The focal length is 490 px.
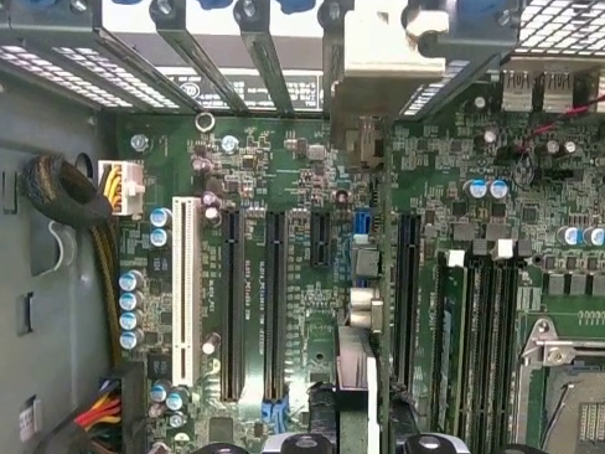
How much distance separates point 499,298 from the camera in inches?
8.85

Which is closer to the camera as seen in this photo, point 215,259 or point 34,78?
point 34,78

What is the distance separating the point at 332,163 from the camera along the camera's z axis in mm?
228

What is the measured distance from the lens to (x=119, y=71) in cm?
15.9

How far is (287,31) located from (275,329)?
143mm

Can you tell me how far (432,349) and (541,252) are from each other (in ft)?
0.227

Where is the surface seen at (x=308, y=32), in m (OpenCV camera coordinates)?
(0.002, -0.048, 0.123)

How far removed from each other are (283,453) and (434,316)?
0.144m

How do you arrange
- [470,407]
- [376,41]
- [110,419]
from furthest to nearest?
[470,407], [110,419], [376,41]

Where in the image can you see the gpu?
(355, 380)

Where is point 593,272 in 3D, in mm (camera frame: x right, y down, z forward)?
(139, 22, 224)

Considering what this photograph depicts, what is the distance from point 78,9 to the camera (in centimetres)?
12.0

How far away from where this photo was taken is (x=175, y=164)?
0.231 meters

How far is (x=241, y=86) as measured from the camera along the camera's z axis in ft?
0.588

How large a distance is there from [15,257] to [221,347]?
9.6 cm

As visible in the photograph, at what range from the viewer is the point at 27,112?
175 mm

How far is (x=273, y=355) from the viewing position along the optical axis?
231 millimetres

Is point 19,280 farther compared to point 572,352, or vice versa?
point 572,352
